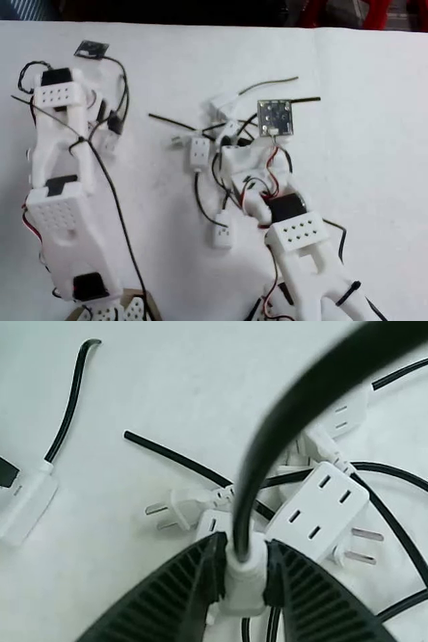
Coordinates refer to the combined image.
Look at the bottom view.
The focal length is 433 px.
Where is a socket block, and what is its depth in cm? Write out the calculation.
Pixel: (317, 509)
Endpoints: (293, 494), (344, 534)
Apparent span = sqrt((344 - 293)^2 + (534 - 494)^2) = 65 px
True span: about 2.9 cm
Distance = focal length * true span / apparent span = 433 * 2.9 / 65 = 19.3 cm
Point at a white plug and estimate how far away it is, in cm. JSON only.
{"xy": [240, 583], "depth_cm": 12.2}
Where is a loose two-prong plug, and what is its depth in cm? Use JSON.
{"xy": [178, 513], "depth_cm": 23.6}
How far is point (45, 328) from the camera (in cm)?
35.6
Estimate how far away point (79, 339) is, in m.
0.342
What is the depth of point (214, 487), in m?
0.258
